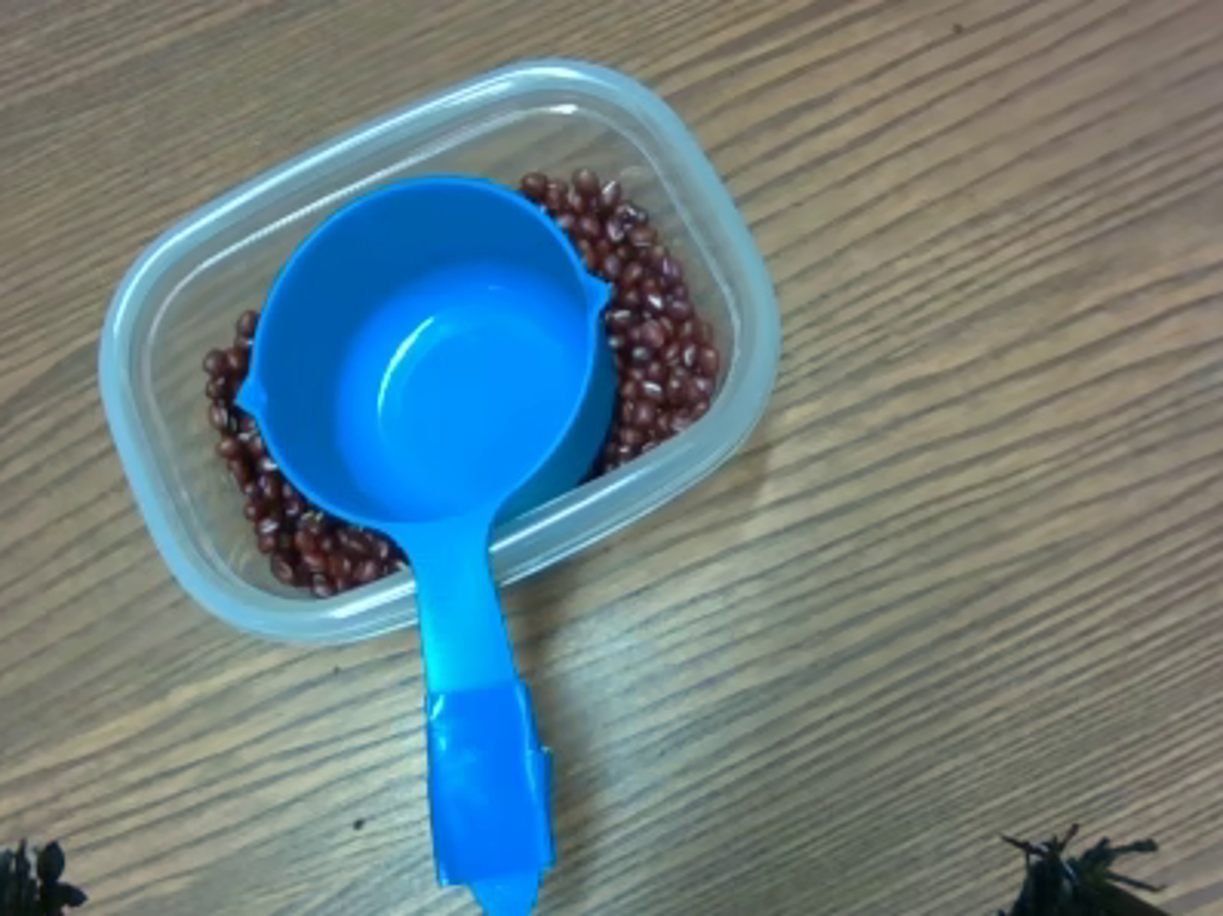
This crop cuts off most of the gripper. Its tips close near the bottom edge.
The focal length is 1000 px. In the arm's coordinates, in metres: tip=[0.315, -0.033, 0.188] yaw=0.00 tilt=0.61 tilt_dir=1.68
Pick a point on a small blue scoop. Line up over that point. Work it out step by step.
Small blue scoop: pixel (425, 398)
Where the gripper would land: (583, 788)
Offset right in the picture ≈ -0.043 m
Offset up in the picture ≈ 0.109 m
Picture right, in the arm's axes = (cos(yaw), sin(yaw)) = (cos(0.00), sin(0.00)) = (1.000, 0.000)
Picture up, in the arm's axes = (-sin(yaw), cos(yaw)) = (0.000, 1.000)
Move = offset right × picture right + offset up × picture up = -0.043 × (1.000, 0.000) + 0.109 × (0.000, 1.000) = (-0.043, 0.109) m
Target = tip + move = (0.315, -0.033) + (-0.043, 0.109) = (0.272, 0.076) m
Distance to move = √((-0.043)² + 0.109²) = 0.117 m
Lined up before the move (within 0.02 m)? 0.117 ≥ 0.02, so no
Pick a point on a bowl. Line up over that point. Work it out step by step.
Bowl: pixel (548, 118)
Where the gripper would land: (583, 788)
Offset right in the picture ≈ -0.007 m
Offset up in the picture ≈ 0.174 m
Picture right, in the arm's axes = (cos(yaw), sin(yaw)) = (cos(0.00), sin(0.00)) = (1.000, 0.000)
Picture up, in the arm's axes = (-sin(yaw), cos(yaw)) = (0.000, 1.000)
Move = offset right × picture right + offset up × picture up = -0.007 × (1.000, 0.000) + 0.174 × (0.000, 1.000) = (-0.007, 0.174) m
Target = tip + move = (0.315, -0.033) + (-0.007, 0.174) = (0.308, 0.141) m
Distance to move = √((-0.007)² + 0.174²) = 0.174 m
Lined up before the move (within 0.02 m)? 0.174 ≥ 0.02, so no
